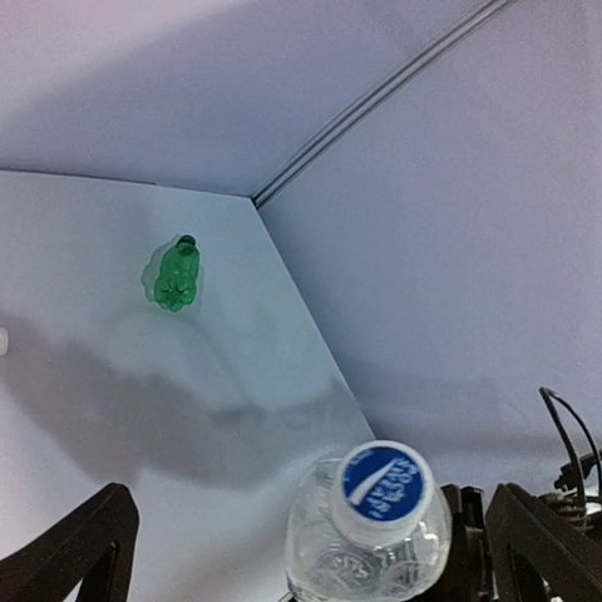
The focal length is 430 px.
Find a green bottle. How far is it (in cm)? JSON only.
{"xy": [176, 285], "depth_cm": 58.6}
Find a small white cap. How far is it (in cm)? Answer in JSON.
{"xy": [0, 337], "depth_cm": 37.1}
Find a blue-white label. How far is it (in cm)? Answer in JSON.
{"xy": [381, 483], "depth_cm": 11.7}
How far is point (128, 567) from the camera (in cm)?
8.5
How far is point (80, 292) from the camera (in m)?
0.513
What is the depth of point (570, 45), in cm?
61.9
